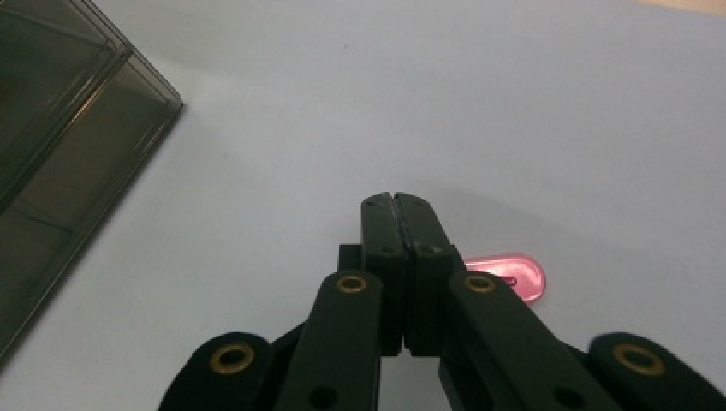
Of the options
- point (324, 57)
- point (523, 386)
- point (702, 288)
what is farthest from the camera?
point (324, 57)

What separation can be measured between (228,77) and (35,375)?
134 mm

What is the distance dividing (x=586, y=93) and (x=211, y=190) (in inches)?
5.65

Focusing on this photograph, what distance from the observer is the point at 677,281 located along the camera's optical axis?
0.344 ft

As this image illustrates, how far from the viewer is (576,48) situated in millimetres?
138

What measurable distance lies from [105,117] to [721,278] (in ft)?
0.66

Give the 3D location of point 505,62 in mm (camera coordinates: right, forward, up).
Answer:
(55, 142, 55)

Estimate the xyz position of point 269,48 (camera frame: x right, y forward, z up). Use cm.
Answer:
(-4.1, 16.7, 7.1)

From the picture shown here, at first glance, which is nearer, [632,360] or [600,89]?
[632,360]

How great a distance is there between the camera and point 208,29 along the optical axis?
17.9cm

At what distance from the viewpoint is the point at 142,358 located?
12.5 cm

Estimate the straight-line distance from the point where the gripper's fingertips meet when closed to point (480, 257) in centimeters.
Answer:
3.0

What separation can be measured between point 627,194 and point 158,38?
21.2 centimetres

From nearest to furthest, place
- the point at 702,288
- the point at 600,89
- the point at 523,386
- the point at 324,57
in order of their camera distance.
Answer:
1. the point at 523,386
2. the point at 702,288
3. the point at 600,89
4. the point at 324,57

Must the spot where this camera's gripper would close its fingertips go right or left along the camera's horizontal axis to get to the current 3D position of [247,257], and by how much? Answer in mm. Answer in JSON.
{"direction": "left", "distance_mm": 50}

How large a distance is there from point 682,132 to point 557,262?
0.06 meters

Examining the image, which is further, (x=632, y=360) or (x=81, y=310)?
(x=81, y=310)

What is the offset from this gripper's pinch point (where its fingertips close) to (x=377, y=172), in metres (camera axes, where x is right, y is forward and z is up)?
(-0.003, 0.023, 0.021)

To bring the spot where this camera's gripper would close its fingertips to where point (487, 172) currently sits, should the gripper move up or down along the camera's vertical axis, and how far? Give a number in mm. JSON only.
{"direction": "up", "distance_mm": 20}

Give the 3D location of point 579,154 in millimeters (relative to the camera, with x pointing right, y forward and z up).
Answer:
(73, 123, 17)

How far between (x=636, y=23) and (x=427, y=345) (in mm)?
144

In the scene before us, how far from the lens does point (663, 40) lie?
0.13m

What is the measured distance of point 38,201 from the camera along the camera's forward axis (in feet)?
0.41

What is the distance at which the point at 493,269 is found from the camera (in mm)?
114

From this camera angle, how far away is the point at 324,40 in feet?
0.53

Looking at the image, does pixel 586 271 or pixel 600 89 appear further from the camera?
pixel 600 89

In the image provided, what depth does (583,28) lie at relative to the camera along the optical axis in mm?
141
